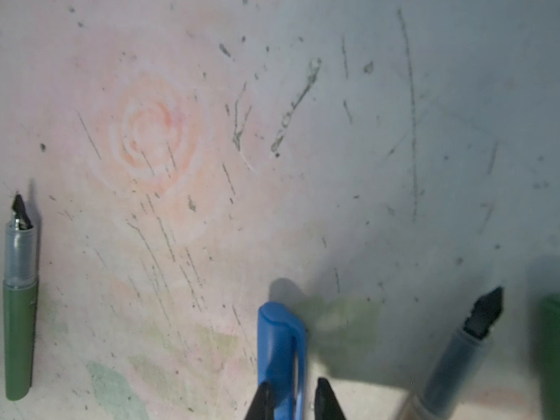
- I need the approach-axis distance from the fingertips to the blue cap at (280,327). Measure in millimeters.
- 9 millimeters
